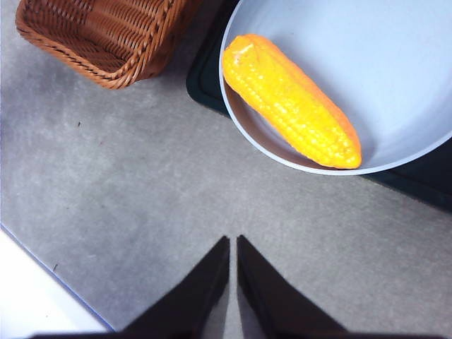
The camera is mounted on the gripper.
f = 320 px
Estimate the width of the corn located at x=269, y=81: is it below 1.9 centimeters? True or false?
false

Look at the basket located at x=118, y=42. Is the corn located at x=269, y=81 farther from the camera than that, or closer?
closer

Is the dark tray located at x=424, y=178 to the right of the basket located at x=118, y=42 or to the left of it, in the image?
right

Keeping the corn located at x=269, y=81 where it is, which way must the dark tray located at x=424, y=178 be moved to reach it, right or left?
left

